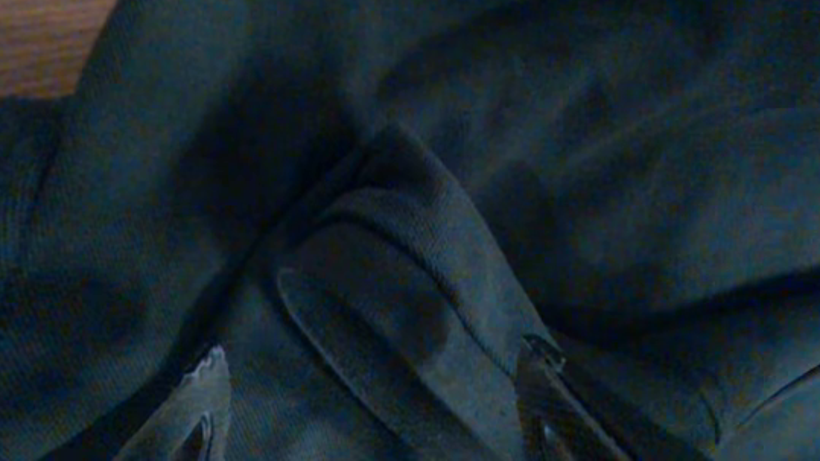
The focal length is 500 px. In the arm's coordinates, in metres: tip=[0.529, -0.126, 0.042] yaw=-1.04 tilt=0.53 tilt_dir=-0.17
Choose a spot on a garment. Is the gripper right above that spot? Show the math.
Garment: at (501, 142)
Spot straight below the gripper: (311, 295)
Gap right in the image ~ 0.057 m
Gap up in the image ~ 0.044 m
Image right, in the arm's axes = (cos(yaw), sin(yaw)) = (cos(-1.04), sin(-1.04)) = (0.506, -0.862)
Image up, in the arm's axes = (-sin(yaw), cos(yaw)) = (0.862, 0.506)
Move = gap right * image right + gap up * image up = 0.057 * (0.506, -0.862) + 0.044 * (0.862, 0.506) = (0.067, -0.027) m
New position = tip + move = (0.529, -0.126) + (0.067, -0.027) = (0.596, -0.153) m
Distance to move = sqrt(0.067**2 + (-0.027)**2) = 0.072 m
Lined up (within 0.02 m)? 0.072 >= 0.02, so no
